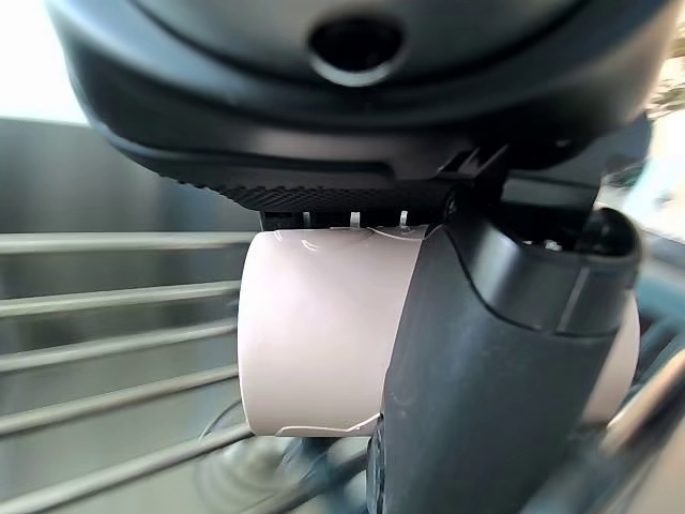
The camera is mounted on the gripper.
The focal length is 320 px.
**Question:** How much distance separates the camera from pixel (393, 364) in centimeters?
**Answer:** 8.5 centimetres

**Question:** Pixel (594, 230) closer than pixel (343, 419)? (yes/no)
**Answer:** yes

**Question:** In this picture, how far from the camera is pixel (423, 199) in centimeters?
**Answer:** 8.4 centimetres

